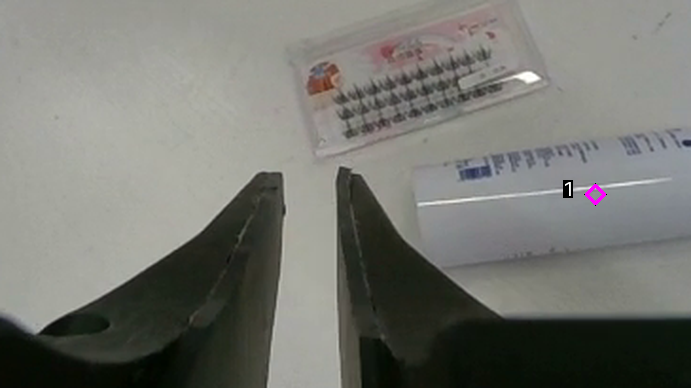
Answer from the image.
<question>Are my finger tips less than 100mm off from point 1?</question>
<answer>no</answer>
